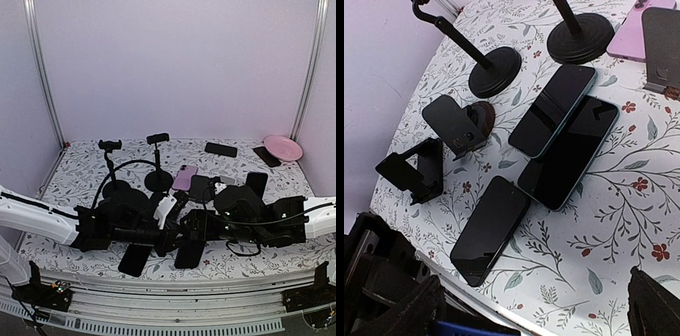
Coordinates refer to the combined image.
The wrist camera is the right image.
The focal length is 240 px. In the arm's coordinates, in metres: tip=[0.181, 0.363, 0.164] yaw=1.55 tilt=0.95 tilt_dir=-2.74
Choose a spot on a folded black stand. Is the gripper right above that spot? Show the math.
Folded black stand: pixel (413, 171)
Where the gripper would land: (612, 268)
Gap right in the image ~ -0.270 m
Gap up in the image ~ 0.141 m
Image right, in the arm's axes = (cos(yaw), sin(yaw)) = (cos(1.55), sin(1.55)) = (0.021, 1.000)
Image up, in the arm's axes = (-sin(yaw), cos(yaw)) = (-1.000, 0.021)
Move = gap right * image right + gap up * image up = -0.270 * (0.021, 1.000) + 0.141 * (-1.000, 0.021) = (-0.147, -0.267) m
Target = tip + move = (0.181, 0.363) + (-0.147, -0.267) = (0.034, 0.096) m
Length of the move = sqrt((-0.147)**2 + (-0.267)**2) = 0.305 m
Lined up (within 0.02 m)? 0.305 >= 0.02, so no
